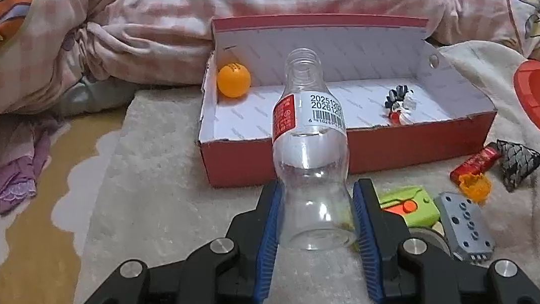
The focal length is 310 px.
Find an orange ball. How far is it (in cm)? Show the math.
Pixel: (233, 81)
Endpoints: (233, 62), (233, 98)
Size in the image = 98 − 62 = 36 px
True size ≈ 4.0 cm
Depth = focal length × true size ÷ size in the image = 310 × 4.0 ÷ 36 = 34.4 cm
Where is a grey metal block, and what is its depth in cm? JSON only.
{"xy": [466, 225], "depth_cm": 20.3}
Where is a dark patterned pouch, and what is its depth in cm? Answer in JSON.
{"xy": [517, 163], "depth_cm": 24.7}
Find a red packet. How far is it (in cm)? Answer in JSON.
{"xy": [475, 163], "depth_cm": 26.5}
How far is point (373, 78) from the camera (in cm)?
41.4
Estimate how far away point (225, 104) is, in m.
0.342
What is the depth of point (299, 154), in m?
0.110
